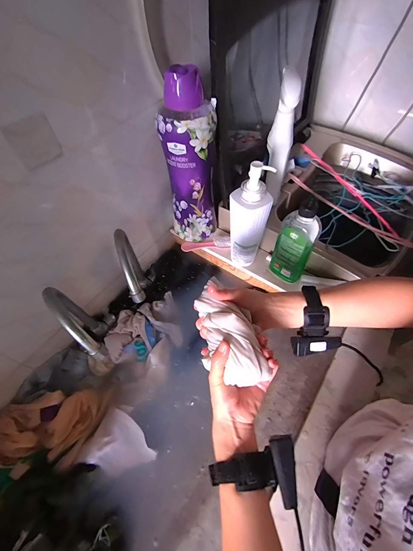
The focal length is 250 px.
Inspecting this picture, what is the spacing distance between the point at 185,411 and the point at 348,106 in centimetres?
114.1

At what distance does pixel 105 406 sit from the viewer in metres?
0.511

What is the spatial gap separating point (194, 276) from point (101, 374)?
0.318 m

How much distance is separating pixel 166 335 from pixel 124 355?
0.104 metres

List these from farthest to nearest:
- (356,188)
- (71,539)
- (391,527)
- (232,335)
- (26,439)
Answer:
(356,188) → (26,439) → (71,539) → (232,335) → (391,527)

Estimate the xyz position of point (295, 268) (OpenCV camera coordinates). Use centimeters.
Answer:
(19.1, -1.4, 54.0)

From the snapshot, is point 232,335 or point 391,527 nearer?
point 391,527

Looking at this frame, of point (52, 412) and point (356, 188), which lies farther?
point (356, 188)

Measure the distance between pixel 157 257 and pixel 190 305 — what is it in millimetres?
162

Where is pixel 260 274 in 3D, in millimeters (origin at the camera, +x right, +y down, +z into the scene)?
(128, -4, 599)

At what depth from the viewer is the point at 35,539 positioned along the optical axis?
385 millimetres

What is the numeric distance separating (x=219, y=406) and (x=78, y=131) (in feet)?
1.447

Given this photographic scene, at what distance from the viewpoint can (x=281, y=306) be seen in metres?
0.387

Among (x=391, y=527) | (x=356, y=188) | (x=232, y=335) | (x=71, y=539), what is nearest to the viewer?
(x=391, y=527)

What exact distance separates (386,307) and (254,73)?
0.991 m

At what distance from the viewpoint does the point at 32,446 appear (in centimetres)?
47.1

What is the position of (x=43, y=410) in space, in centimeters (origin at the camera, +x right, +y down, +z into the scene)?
(-32.6, 27.0, 50.2)

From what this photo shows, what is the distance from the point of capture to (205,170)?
516 millimetres

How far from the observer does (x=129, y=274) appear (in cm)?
42.0

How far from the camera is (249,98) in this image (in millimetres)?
1038

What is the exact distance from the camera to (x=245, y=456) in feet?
0.978

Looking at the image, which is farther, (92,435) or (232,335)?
(92,435)

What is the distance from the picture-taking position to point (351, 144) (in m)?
0.839
